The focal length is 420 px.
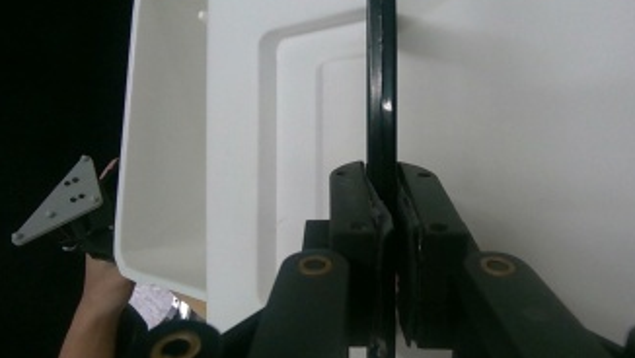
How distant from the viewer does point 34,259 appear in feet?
3.684

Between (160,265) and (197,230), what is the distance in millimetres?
53

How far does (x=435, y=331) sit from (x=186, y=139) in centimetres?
32.4

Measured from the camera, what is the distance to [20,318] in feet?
3.704

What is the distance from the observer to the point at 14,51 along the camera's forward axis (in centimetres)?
101.2

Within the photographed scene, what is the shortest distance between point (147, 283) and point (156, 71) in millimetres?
165

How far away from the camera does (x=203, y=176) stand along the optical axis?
1.247 feet

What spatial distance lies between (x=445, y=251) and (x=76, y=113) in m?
1.236

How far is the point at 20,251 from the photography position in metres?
1.098

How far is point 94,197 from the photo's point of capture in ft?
1.252

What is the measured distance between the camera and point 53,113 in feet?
3.562

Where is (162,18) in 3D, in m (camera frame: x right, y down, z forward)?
(-0.124, -0.130, 0.346)

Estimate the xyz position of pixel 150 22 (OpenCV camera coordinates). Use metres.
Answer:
(-0.131, -0.124, 0.340)

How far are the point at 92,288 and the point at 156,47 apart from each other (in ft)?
0.887

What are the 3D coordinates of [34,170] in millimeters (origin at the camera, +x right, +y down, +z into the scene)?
(-696, -22, 1084)

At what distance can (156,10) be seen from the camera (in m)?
0.342

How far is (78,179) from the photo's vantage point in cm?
39.4

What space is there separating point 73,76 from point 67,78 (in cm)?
1.4
